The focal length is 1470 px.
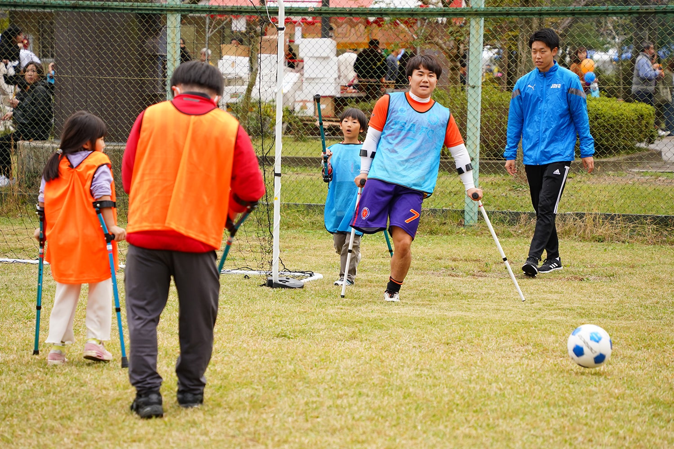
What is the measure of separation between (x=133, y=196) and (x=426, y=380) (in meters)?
1.92

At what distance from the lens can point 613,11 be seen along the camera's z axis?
15656mm

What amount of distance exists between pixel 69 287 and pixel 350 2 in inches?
655

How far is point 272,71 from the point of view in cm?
1827

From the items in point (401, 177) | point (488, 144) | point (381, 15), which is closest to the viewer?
point (401, 177)

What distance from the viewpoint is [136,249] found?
20.6 ft

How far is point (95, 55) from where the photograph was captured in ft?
67.3

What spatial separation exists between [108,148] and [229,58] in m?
2.71

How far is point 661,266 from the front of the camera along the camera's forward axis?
14352mm

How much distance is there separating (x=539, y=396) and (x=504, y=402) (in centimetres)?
25

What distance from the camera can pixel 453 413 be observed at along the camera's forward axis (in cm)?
645

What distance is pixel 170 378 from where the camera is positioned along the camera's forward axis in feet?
24.1

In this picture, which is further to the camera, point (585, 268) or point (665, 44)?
point (665, 44)

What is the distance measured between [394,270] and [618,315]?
181cm

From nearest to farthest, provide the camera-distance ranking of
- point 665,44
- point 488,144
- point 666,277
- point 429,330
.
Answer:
point 429,330 < point 666,277 < point 488,144 < point 665,44

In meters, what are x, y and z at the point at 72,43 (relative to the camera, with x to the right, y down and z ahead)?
(-3.71, -2.54, 20.64)

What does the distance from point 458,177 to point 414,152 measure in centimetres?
1135

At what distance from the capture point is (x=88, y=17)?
20516 mm

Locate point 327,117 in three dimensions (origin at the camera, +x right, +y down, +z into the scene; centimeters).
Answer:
(-14, -161, 2209)

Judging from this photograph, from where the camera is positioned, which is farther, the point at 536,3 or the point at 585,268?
the point at 536,3

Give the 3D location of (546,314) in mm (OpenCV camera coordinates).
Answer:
(1494, 647, 10516)

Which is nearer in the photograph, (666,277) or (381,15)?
(666,277)

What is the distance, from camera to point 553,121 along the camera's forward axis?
1379cm
